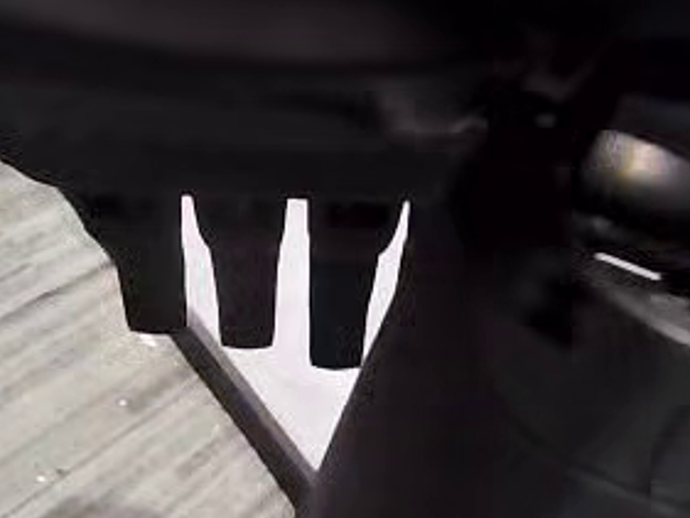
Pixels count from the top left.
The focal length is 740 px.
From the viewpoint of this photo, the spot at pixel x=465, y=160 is 0.06 meters away.
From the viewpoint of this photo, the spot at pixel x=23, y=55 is 0.05 meters away.
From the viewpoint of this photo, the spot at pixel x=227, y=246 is 0.12 meters away.
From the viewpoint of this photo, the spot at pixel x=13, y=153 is 0.07 meters away.
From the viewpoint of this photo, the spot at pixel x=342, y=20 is 0.05 meters away.
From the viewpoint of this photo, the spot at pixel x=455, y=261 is 0.06 meters away.
